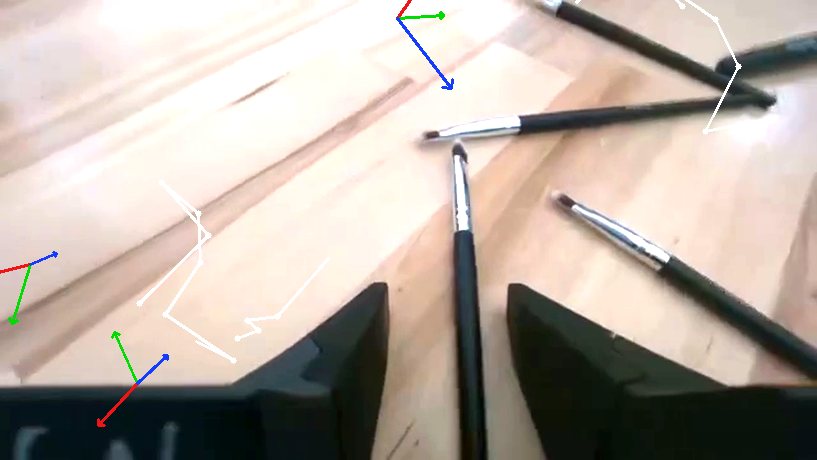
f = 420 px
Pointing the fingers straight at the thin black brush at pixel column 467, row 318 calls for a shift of 0.4 centimetres to the right and 0.1 centimetres down.
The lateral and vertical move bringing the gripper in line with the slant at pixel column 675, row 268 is 6.6 centimetres to the right and 0.6 centimetres up.
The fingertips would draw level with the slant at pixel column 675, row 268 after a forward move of 1.1 centimetres.
